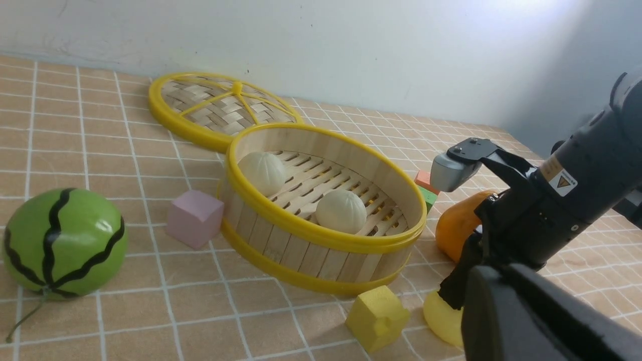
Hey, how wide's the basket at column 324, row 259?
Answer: 19 centimetres
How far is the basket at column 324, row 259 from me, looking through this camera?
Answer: 40 centimetres
